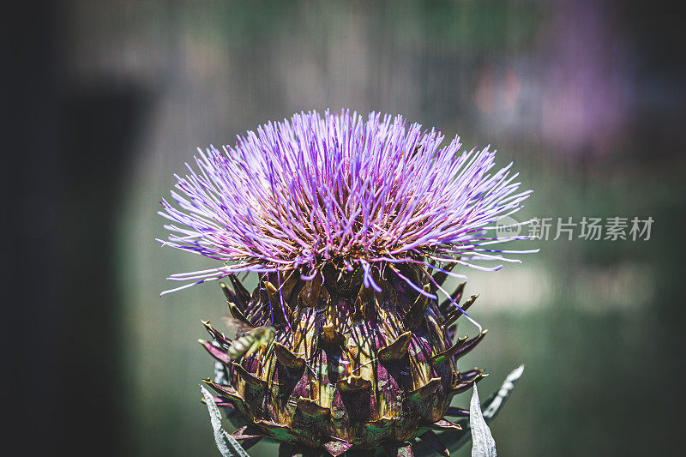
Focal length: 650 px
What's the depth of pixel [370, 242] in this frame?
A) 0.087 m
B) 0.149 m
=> B) 0.149 m
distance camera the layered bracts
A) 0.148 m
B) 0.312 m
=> A) 0.148 m
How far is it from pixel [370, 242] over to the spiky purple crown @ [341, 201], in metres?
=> 0.013 m.
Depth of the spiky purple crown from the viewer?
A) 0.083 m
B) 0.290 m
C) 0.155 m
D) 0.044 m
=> C) 0.155 m
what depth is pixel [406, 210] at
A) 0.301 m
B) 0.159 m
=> B) 0.159 m
